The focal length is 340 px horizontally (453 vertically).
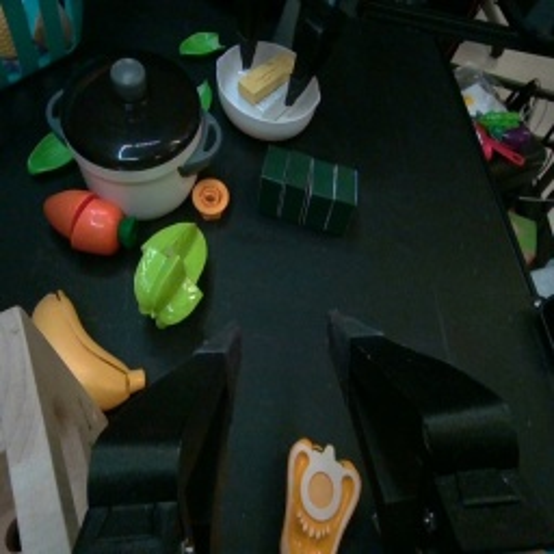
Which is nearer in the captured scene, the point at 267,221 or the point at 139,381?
the point at 139,381

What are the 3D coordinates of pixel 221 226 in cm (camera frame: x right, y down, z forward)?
(-5.6, -4.0, 33.9)

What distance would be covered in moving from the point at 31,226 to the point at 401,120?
0.437 m

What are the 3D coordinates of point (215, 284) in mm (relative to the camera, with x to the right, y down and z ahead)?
(-58, 3, 312)

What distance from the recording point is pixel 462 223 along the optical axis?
15.36 inches

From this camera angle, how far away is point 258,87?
0.389 m

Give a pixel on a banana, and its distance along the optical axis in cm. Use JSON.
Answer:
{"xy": [83, 358], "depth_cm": 23.9}

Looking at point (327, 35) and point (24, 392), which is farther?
point (327, 35)

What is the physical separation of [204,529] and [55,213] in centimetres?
29.2

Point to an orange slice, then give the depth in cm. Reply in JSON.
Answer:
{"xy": [213, 200], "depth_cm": 34.0}

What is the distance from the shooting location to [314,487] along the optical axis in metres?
0.227

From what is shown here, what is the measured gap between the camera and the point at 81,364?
0.776 ft

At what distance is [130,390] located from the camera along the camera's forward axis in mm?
245

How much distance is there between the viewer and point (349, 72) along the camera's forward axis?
48.1cm

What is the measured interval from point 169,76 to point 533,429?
404 millimetres

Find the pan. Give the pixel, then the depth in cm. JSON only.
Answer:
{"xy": [130, 135], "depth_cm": 27.5}

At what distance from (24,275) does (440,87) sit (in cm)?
55.1

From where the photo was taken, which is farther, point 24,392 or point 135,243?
point 135,243

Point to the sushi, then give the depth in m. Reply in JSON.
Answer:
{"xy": [265, 78], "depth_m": 0.396}

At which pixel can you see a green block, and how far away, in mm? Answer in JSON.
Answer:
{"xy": [310, 189], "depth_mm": 322}

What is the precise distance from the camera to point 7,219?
0.312 metres

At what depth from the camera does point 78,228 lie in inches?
11.17
